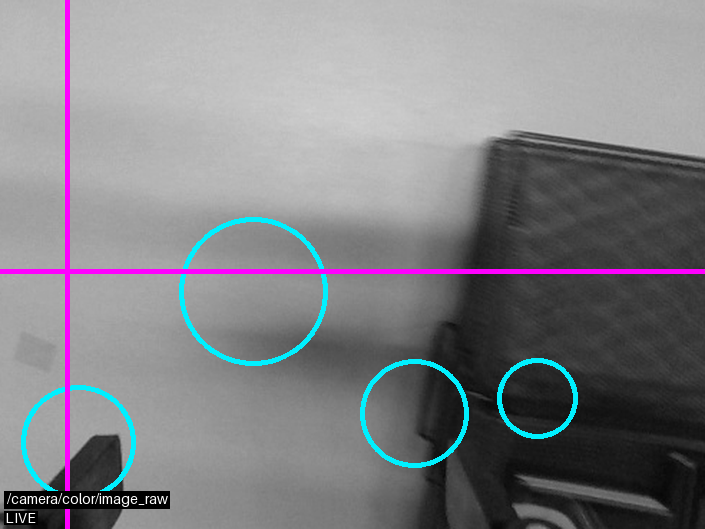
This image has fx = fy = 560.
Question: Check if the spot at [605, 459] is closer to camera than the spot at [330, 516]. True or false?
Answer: true

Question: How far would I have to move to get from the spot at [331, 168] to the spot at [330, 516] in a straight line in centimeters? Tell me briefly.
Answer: The straight-line distance between the spot at [331, 168] and the spot at [330, 516] is 26.9cm.

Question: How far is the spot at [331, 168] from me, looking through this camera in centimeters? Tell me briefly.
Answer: Measured from the camera, the spot at [331, 168] is 39.3cm away.

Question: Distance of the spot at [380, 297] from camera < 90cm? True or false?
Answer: true

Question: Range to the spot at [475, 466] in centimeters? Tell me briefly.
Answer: The spot at [475, 466] is at a depth of 13.4cm.

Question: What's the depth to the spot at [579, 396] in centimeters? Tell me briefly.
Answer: Measured from the camera, the spot at [579, 396] is 41.1cm away.

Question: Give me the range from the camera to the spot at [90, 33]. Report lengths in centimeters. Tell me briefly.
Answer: Measured from the camera, the spot at [90, 33] is 38.0cm away.

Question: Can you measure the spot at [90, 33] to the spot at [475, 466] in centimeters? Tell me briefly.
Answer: The 3D distance between the spot at [90, 33] and the spot at [475, 466] comes to 39.0cm.

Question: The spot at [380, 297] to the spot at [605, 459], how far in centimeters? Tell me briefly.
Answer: From the spot at [380, 297] to the spot at [605, 459] it is 18.1cm.

